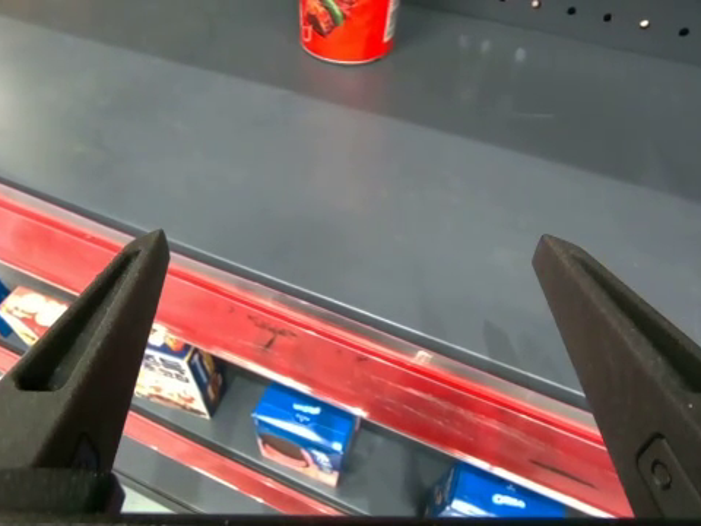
Q1. Along the viewing direction, how far away is the surface at (447, 111)? In millimeters, please. Tell me briefly.
A1. Roughly 291 millimetres from the viewpoint.

Q2. Along the viewing direction, how far away is the surface at (278, 22)? In millimeters, please. Tell me briefly.
A2. Roughly 344 millimetres from the viewpoint.

Q3. Along the viewing direction, how far away is the surface at (199, 193)? In millimeters, please. Tell me briefly.
A3. Roughly 242 millimetres from the viewpoint.

Q4. Along the viewing direction, how far away is the surface at (609, 120)? In millimeters, please. Tell me briefly.
A4. Roughly 293 millimetres from the viewpoint.

Q5. Along the viewing direction, how far away is the surface at (669, 158)? In millimeters, please. Tell me briefly.
A5. Roughly 275 millimetres from the viewpoint.

Q6. Along the viewing direction, how far away is the surface at (199, 37)? In millimeters, please. Tell me briefly.
A6. Roughly 327 millimetres from the viewpoint.

Q7. how far is it the surface at (359, 307) to the surface at (669, 158)
In millimeters, please. Tell me briefly.
A7. 201 millimetres or so.

